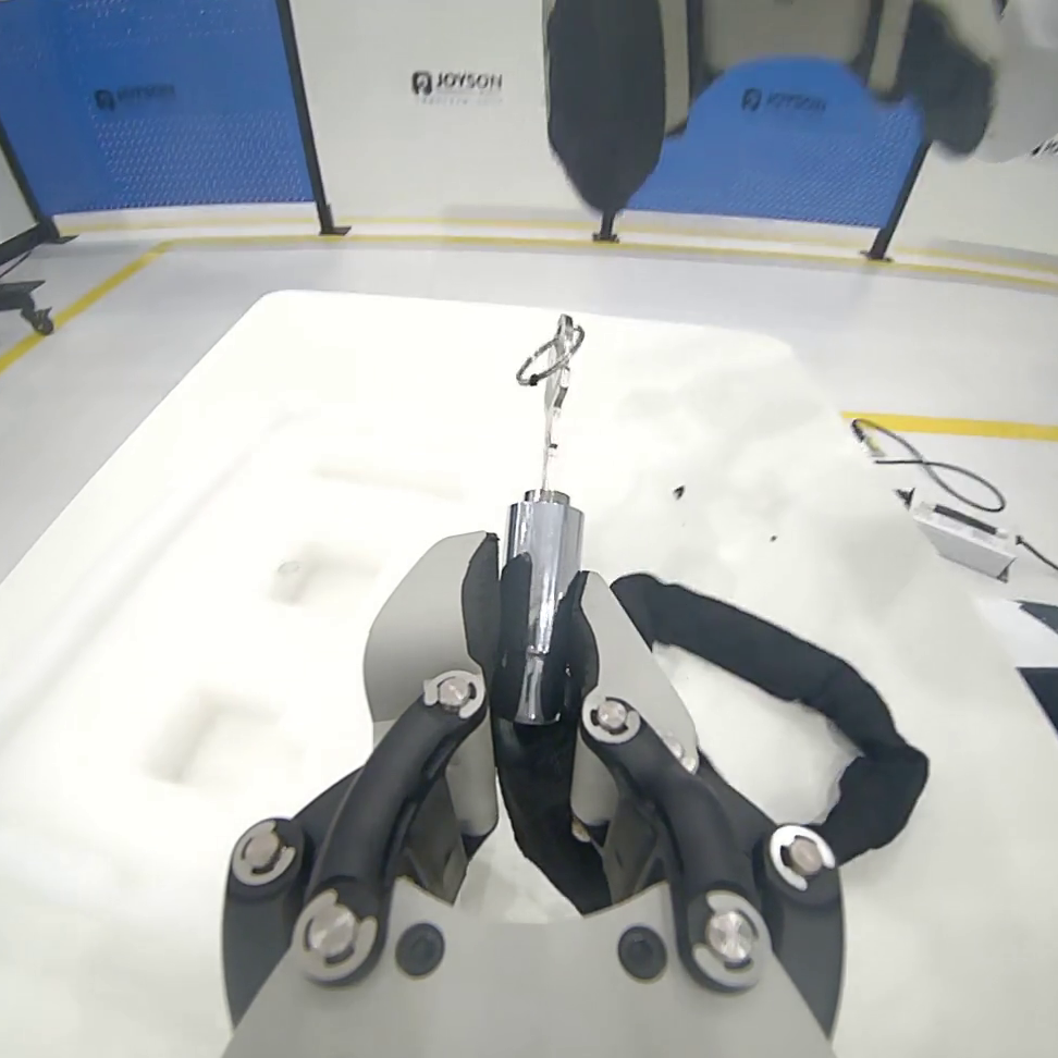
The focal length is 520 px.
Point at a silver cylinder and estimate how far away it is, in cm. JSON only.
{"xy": [543, 525], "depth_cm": 11.5}
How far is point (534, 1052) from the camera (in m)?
0.05
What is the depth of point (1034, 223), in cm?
262.9
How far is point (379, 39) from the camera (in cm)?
205.8
